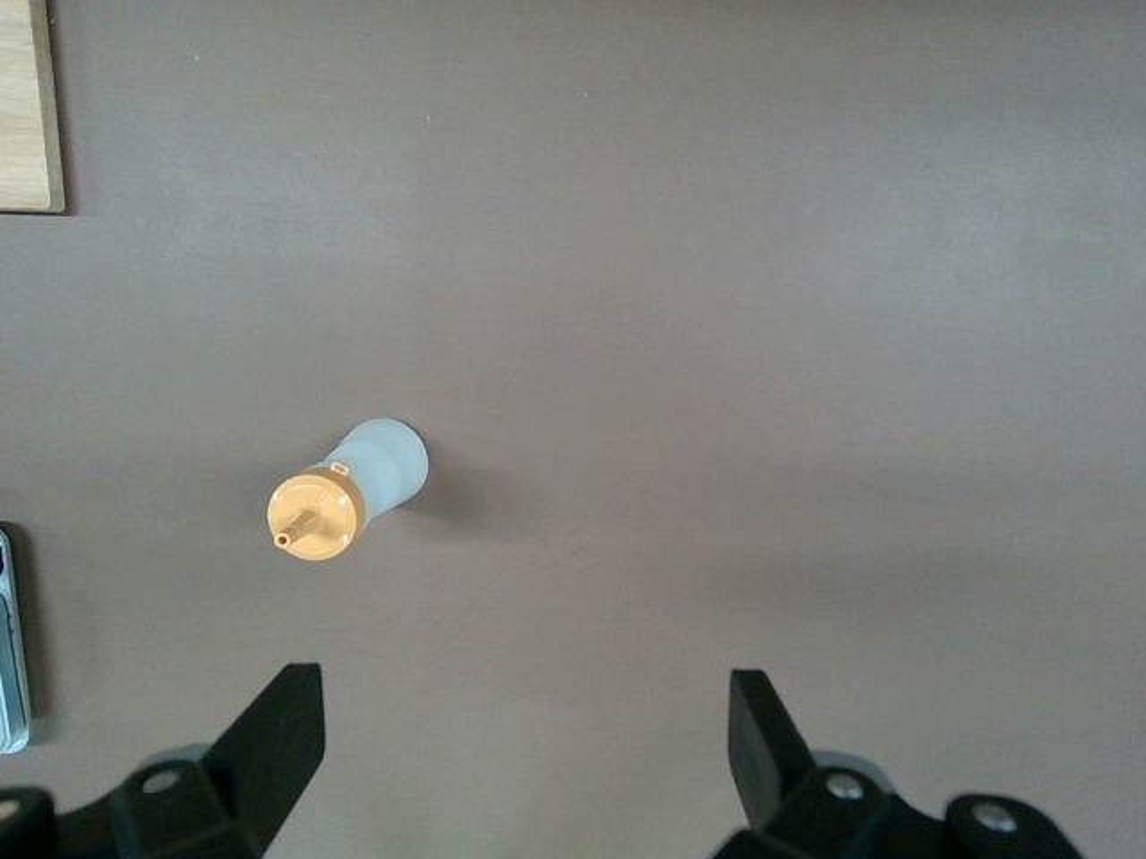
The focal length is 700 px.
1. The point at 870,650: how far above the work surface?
0.0 inches
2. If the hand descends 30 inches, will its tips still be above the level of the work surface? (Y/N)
N
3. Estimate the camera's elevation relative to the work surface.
21.6 inches
